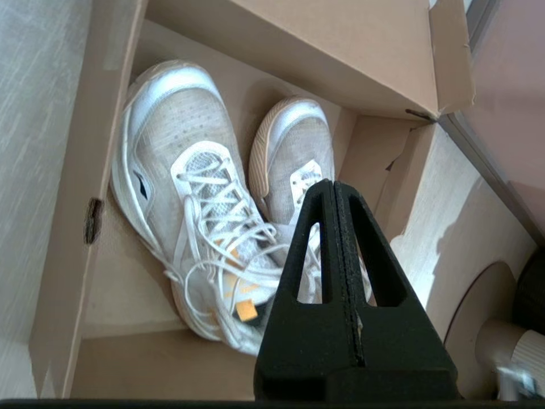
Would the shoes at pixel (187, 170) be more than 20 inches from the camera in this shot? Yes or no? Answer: no
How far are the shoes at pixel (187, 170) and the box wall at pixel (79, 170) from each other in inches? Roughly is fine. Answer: 3 inches
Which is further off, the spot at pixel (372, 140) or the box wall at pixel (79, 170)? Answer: the spot at pixel (372, 140)
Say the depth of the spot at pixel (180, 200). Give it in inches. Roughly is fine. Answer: 12 inches
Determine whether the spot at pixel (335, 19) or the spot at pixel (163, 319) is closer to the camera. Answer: the spot at pixel (335, 19)
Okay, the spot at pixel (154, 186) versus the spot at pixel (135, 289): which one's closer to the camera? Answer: the spot at pixel (154, 186)
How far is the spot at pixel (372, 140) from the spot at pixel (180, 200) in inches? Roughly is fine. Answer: 10 inches
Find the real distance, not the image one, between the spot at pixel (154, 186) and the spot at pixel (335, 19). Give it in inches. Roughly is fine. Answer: 8 inches
